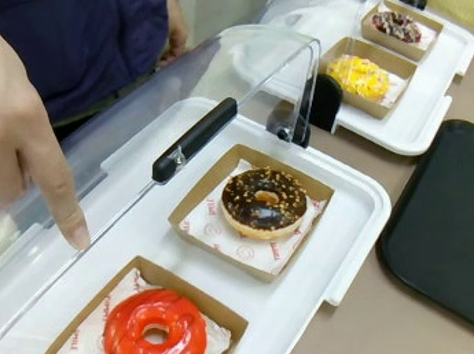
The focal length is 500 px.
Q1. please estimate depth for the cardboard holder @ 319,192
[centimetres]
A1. 56.3

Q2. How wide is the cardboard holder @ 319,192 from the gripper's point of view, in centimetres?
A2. 13.7

